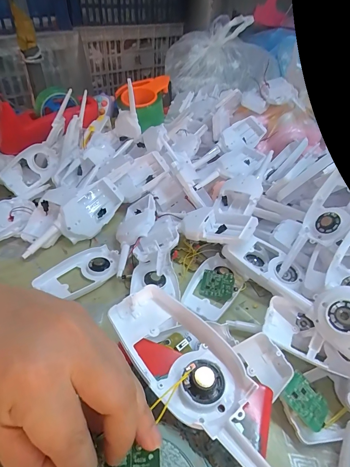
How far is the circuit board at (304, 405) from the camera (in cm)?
26.5
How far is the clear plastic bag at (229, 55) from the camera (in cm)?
71.3
